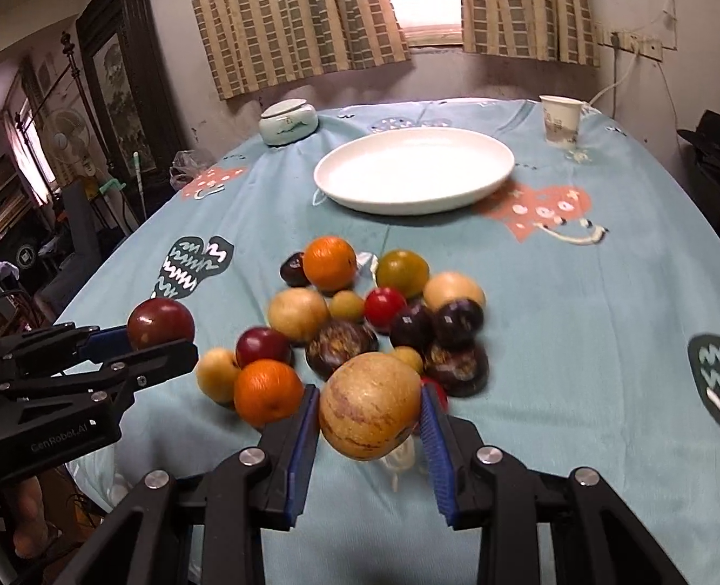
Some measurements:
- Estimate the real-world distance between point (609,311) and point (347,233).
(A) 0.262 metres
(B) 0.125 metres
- (A) 0.262 metres
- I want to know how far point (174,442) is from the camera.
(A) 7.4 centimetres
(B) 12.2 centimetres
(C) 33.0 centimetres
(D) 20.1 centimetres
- (D) 20.1 centimetres
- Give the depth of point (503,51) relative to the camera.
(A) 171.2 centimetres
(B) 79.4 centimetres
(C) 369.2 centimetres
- (B) 79.4 centimetres
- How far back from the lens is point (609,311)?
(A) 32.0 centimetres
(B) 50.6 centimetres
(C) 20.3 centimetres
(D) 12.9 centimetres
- (C) 20.3 centimetres
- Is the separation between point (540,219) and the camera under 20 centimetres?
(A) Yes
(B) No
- (B) No
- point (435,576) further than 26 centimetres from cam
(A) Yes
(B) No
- (B) No
